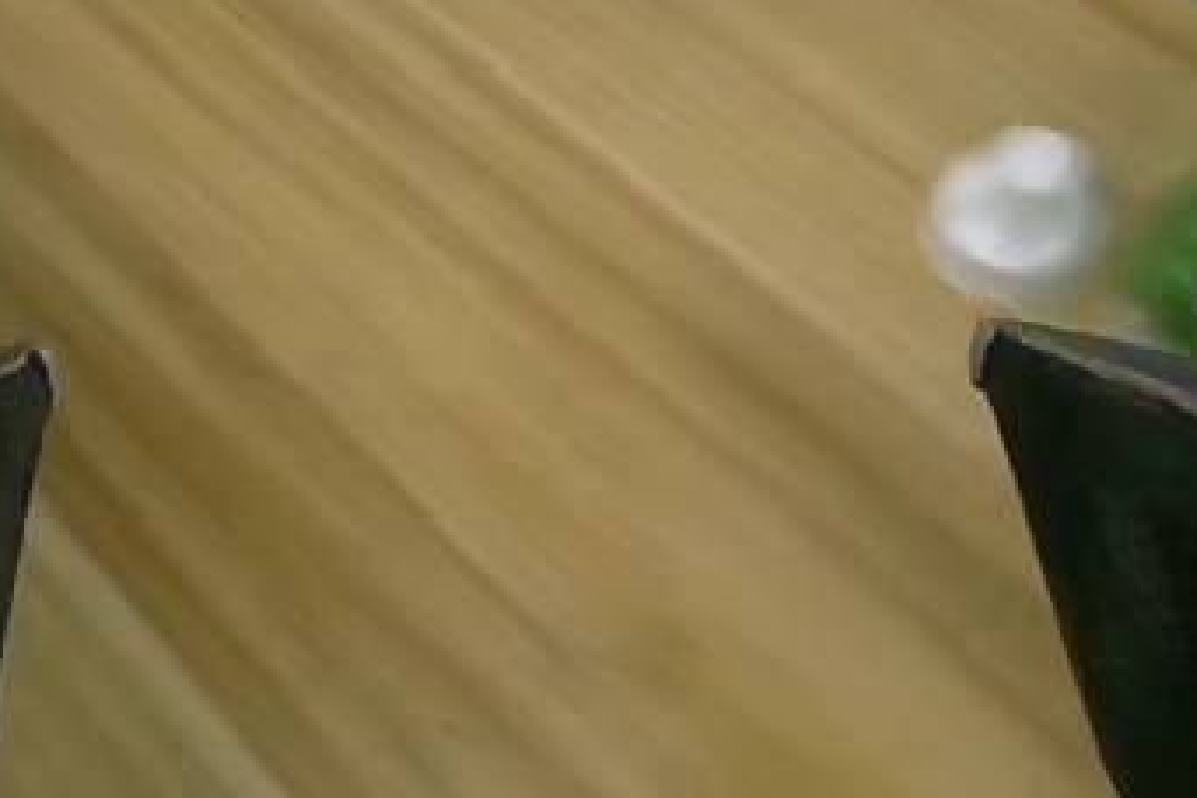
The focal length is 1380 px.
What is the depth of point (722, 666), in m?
0.249
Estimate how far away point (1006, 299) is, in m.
0.258
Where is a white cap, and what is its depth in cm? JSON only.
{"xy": [1016, 218], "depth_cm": 25.0}
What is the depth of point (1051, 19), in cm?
27.6
